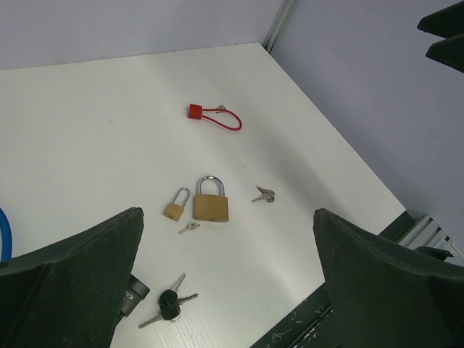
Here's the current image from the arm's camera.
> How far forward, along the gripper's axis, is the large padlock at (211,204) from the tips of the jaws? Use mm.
231
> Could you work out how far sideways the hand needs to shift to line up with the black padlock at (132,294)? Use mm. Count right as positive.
-145
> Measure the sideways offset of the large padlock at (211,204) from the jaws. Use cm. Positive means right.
-3.9
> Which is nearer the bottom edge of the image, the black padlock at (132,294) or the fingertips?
The black padlock at (132,294)
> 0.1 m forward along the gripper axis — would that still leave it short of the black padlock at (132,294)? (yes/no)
No
